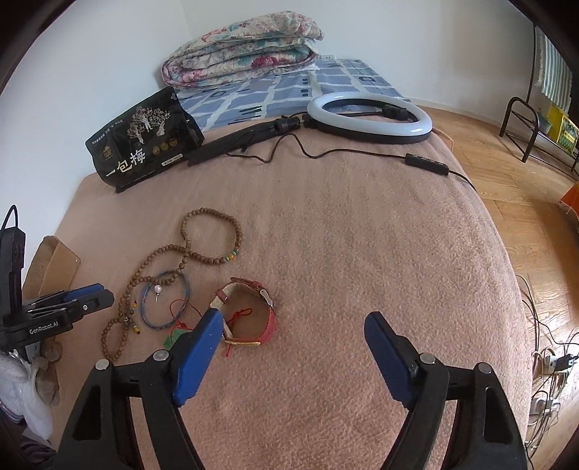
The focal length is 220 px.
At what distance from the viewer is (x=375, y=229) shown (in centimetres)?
21.7

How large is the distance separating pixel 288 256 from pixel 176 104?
33.3 centimetres

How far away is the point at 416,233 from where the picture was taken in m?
0.207

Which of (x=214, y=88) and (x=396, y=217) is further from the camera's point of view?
(x=214, y=88)

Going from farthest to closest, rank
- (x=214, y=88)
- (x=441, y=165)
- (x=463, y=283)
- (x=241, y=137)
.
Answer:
(x=214, y=88), (x=241, y=137), (x=441, y=165), (x=463, y=283)

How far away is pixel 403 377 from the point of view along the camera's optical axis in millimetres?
63

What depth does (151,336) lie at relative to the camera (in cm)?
18.7

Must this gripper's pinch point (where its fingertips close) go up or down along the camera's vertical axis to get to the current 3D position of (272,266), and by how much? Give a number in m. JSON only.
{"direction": "up", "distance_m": 0.021}

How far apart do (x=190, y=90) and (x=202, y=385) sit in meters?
1.166

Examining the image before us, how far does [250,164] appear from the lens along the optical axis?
0.319 meters

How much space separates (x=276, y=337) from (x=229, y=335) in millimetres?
40

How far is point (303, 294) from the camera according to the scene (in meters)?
0.192

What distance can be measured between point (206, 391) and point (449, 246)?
0.894 ft

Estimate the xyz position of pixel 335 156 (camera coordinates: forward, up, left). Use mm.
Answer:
(300, 139, -65)

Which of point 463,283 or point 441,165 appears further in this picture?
point 441,165

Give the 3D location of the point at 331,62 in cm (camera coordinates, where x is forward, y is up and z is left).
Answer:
(86.8, 102.1, -21.8)

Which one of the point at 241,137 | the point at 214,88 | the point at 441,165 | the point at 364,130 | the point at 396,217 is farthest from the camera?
the point at 214,88

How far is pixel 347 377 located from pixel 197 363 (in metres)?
0.120

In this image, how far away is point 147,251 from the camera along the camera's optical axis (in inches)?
10.02

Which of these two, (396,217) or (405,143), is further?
(405,143)

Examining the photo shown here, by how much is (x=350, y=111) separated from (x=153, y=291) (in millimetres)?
483

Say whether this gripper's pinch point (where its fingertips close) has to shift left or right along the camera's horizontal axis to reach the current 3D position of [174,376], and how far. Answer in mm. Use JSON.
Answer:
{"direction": "left", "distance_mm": 41}

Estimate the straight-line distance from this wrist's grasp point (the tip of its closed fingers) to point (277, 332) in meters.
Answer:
0.058

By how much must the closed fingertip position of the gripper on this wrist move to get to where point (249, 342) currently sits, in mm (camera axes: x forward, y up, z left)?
(32, -35, 34)

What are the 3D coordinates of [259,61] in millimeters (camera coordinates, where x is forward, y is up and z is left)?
(699, 828, 138)

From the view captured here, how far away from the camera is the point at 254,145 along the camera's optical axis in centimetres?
35.2

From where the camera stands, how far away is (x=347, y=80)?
61.6cm
